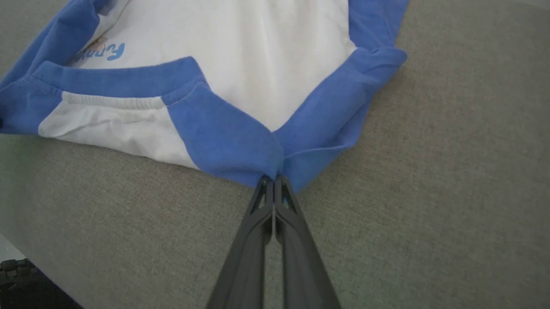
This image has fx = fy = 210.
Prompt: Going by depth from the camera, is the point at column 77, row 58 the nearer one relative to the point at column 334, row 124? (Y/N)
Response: N.

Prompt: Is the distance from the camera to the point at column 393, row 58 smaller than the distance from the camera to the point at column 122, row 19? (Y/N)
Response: Y.

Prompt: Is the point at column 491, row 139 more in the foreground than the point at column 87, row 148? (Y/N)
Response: Y.

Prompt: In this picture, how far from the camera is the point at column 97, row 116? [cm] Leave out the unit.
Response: 17.5

